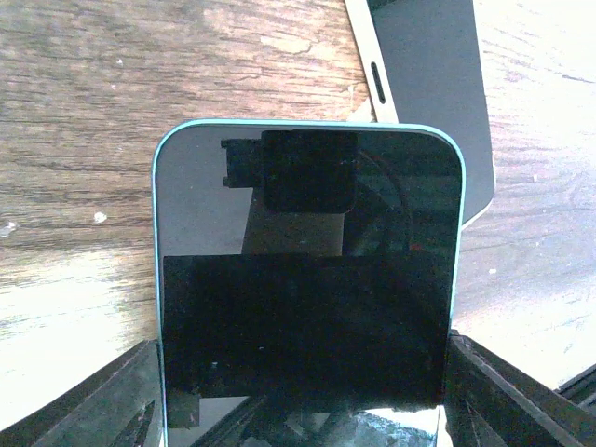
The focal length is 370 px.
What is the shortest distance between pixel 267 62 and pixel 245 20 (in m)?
0.02

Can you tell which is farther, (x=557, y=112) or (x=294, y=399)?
(x=557, y=112)

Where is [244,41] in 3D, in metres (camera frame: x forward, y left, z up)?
(0.141, 0.022, 0.072)

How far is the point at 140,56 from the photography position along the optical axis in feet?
0.41

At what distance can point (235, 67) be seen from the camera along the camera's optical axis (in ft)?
0.46

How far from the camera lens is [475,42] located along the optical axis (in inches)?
7.60

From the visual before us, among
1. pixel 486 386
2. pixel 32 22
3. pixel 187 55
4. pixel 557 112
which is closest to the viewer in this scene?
pixel 486 386

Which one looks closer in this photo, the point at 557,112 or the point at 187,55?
the point at 187,55

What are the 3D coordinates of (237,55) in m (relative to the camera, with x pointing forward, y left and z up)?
(0.141, 0.025, 0.067)

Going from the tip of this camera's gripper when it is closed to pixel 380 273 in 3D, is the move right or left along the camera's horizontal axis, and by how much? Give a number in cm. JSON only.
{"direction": "right", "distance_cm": 1.8}

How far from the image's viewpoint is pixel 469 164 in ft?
0.69

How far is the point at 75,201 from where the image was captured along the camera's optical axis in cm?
12.3

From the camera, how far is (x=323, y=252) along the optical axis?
0.08m

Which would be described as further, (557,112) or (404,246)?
(557,112)

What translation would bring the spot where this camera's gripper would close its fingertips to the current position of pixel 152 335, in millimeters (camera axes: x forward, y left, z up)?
(50, 61, -9)

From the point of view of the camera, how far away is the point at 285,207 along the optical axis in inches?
3.19

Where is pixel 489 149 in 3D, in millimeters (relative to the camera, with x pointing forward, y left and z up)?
(217, -113, 46)

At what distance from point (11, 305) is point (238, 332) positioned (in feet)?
0.29

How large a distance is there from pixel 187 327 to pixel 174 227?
0.02 m

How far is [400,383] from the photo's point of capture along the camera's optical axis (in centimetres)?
8.9

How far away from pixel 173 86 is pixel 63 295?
84 millimetres

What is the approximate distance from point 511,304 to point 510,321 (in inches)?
0.62

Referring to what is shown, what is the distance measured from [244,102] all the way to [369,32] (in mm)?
65

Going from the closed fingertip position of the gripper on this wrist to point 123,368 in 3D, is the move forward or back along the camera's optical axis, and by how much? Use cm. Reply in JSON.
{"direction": "back", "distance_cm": 2.1}

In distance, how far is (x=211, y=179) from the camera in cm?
8.0

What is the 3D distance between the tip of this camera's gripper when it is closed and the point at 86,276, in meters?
0.09

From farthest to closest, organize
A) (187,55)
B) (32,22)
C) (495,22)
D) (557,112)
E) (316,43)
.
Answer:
(557,112) > (495,22) > (316,43) > (187,55) > (32,22)
